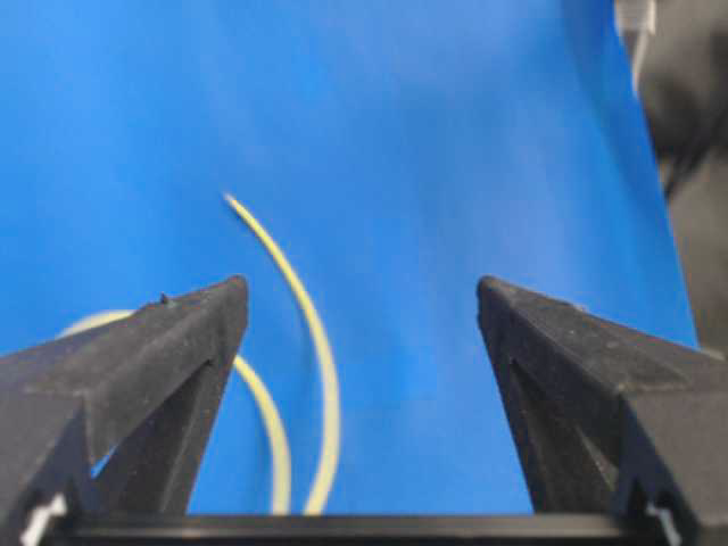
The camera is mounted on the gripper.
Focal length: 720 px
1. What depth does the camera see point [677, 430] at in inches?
around 2.9 in
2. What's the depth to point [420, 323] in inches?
around 11.7 in
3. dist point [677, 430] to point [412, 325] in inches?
around 8.7 in
